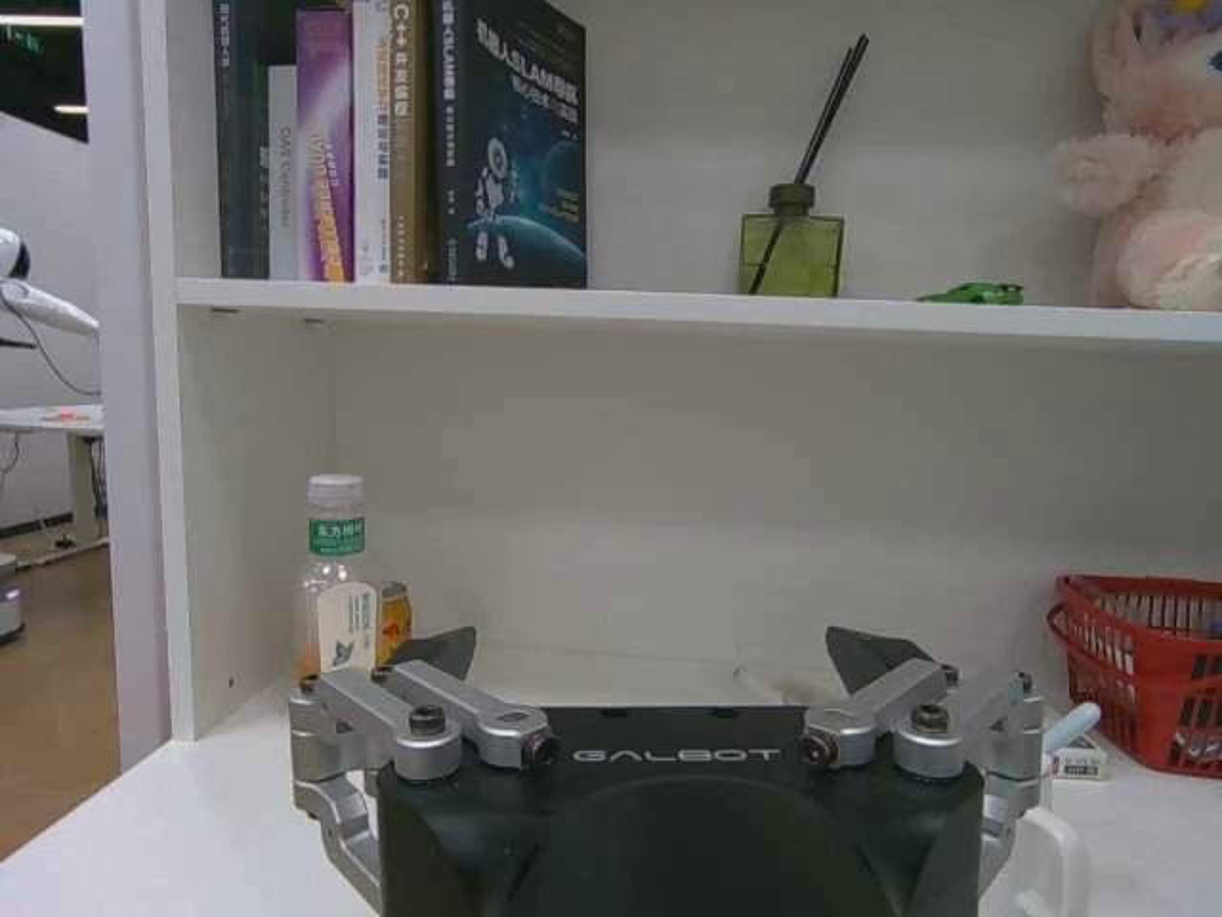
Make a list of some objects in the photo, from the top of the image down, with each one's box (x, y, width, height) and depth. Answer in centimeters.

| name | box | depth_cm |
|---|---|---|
| pink plush toy | [1058, 0, 164, 311] | 58.2 |
| white book | [351, 0, 40, 283] | 54.0 |
| dark blue book | [433, 0, 155, 288] | 59.8 |
| brown book | [390, 0, 43, 283] | 53.1 |
| dark blue book | [212, 0, 57, 279] | 56.2 |
| purple book | [294, 10, 59, 273] | 56.7 |
| white book | [267, 65, 31, 216] | 57.2 |
| green glass diffuser bottle | [739, 183, 105, 115] | 67.1 |
| green toy car | [918, 283, 107, 23] | 55.4 |
| clear plastic bottle | [294, 474, 84, 204] | 55.8 |
| red plastic basket | [1048, 577, 174, 201] | 56.9 |
| orange can | [376, 581, 36, 84] | 65.3 |
| small white box | [1052, 736, 57, 45] | 56.6 |

